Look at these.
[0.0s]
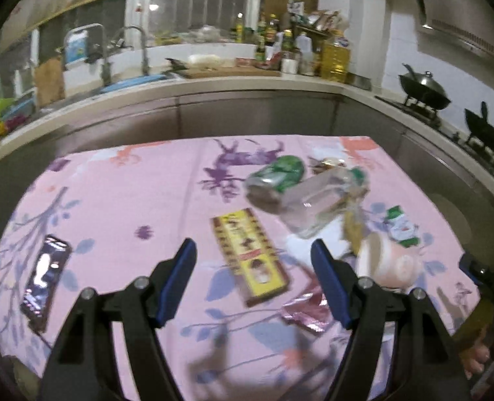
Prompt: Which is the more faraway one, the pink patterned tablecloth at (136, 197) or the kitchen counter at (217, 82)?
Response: the kitchen counter

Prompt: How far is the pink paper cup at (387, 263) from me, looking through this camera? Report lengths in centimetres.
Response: 18.7 cm

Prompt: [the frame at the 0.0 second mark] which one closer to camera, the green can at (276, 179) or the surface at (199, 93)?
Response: the green can at (276, 179)

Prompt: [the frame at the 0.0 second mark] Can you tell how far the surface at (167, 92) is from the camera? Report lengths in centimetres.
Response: 51.8 cm

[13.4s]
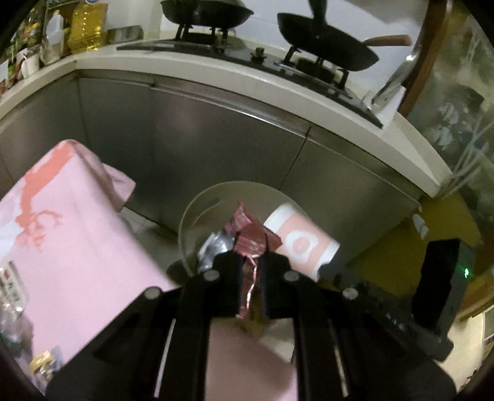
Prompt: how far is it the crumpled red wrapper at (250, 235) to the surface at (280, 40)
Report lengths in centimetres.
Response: 84.8 cm

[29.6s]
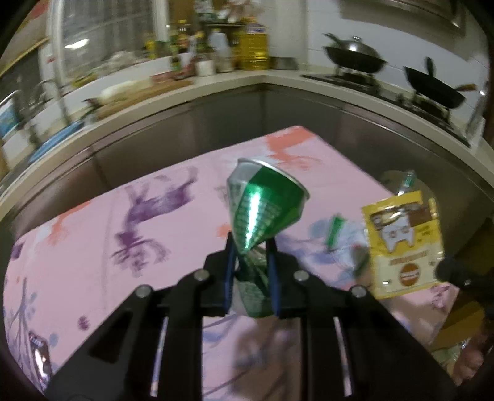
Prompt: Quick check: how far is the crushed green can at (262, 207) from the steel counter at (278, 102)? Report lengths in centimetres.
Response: 81.9 cm

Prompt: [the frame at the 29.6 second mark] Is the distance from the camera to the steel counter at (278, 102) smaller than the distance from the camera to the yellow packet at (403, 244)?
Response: no

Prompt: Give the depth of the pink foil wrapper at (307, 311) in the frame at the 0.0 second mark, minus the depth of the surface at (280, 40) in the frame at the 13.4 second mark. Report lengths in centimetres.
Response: -42.3 cm

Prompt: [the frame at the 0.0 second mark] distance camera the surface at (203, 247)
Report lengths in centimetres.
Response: 26.0 cm

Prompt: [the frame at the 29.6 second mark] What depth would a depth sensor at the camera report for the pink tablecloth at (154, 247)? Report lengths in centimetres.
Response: 26.2 cm

